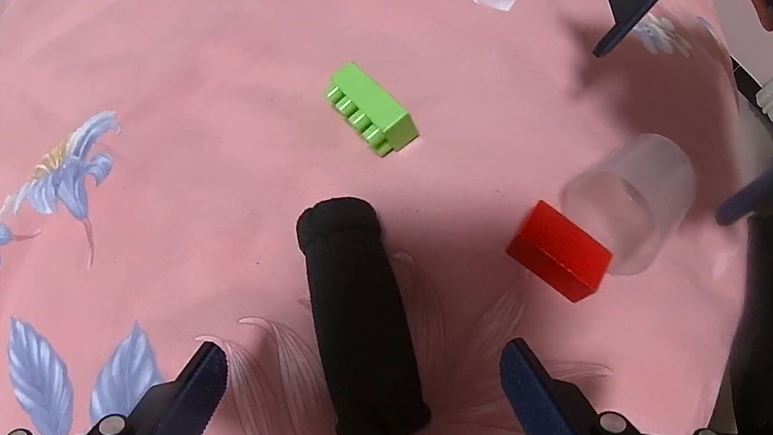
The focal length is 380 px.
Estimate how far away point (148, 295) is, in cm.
14.9
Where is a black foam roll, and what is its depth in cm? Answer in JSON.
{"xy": [363, 323], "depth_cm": 12.1}
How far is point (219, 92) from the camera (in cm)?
17.8
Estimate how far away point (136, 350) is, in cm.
14.1
